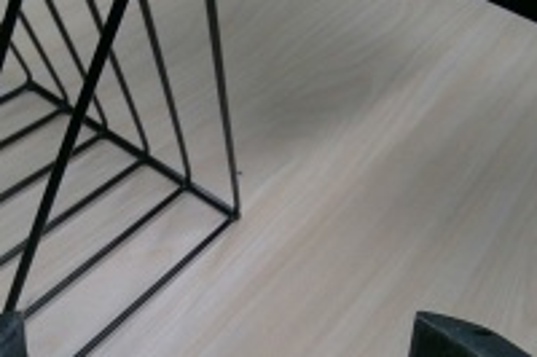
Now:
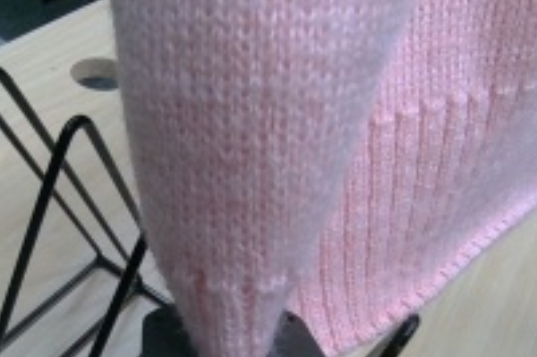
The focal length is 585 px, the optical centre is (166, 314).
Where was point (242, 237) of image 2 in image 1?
out of view
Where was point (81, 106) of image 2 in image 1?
out of view
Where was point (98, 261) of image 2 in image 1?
[27, 86]
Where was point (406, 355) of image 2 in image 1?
[328, 184]
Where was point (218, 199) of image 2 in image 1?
out of view
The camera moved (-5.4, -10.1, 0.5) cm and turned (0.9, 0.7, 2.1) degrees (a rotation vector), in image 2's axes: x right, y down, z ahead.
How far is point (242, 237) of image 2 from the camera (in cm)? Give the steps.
Same point in image 1: out of view, so can't triangulate
Depth ≈ 7.2 cm
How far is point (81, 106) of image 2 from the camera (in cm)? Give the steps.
Same point in image 1: out of view, so can't triangulate
Depth ≈ 45.9 cm
